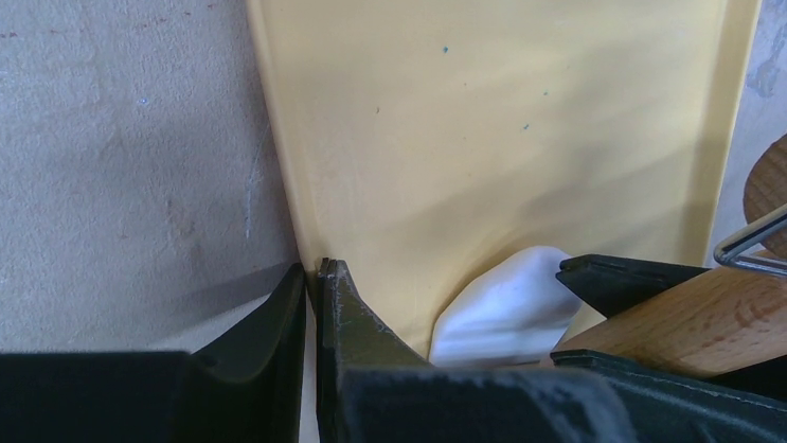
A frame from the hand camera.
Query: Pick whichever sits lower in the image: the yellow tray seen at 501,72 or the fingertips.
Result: The fingertips are lower in the image.
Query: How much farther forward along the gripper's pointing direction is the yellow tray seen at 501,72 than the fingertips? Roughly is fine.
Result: 6 cm ahead.
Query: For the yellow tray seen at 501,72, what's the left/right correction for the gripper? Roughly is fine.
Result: Just about 6 cm right.
